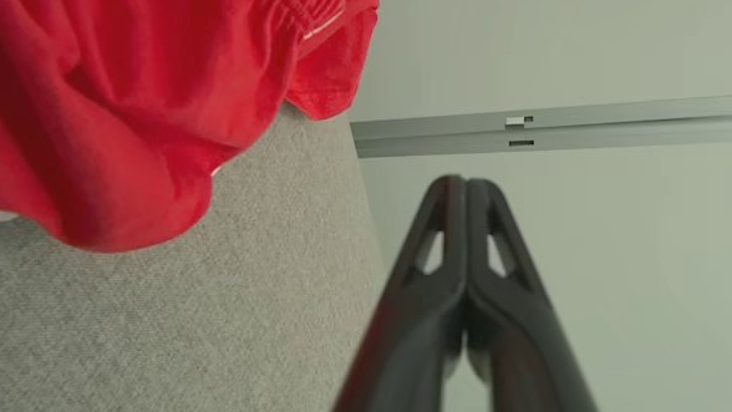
- From the camera, how far is the surface at (171, 142)?
A. 6.8 cm
B. 14.8 cm
C. 70.1 cm
D. 32.3 cm
- B
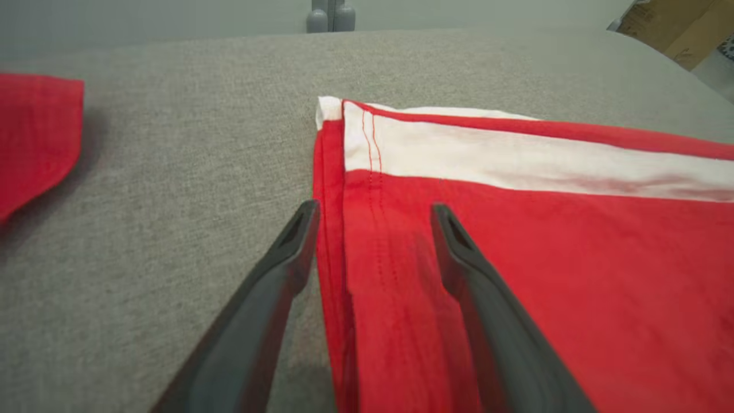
- From the camera, how far is the surface at (629, 115)?
A. 29.5 cm
B. 20.8 cm
- B
